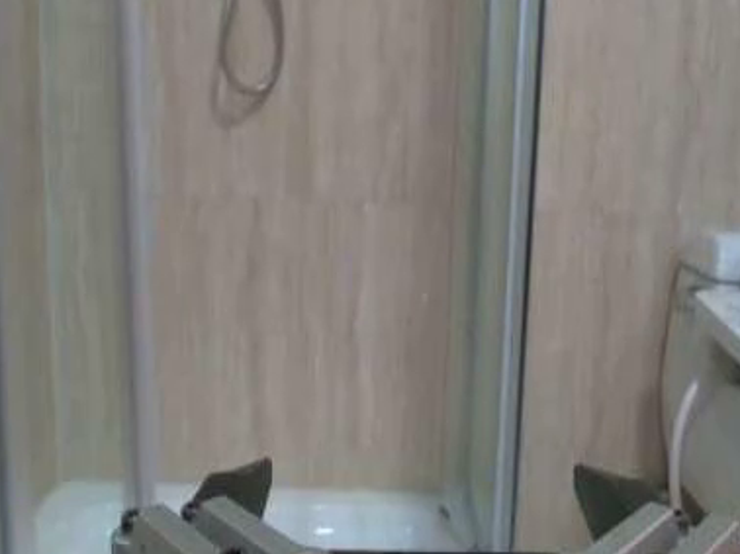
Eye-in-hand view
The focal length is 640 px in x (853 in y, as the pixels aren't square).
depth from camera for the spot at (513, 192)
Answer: 0.819 m
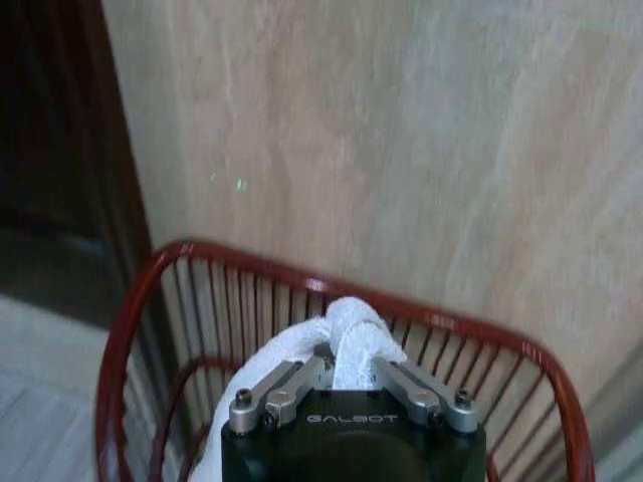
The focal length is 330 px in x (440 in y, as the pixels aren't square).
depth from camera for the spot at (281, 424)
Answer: 0.126 m
